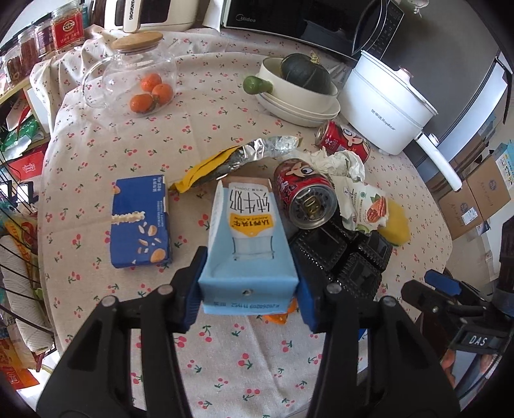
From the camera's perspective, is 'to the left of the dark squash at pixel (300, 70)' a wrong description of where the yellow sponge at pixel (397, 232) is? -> Yes
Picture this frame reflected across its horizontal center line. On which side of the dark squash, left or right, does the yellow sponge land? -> Right
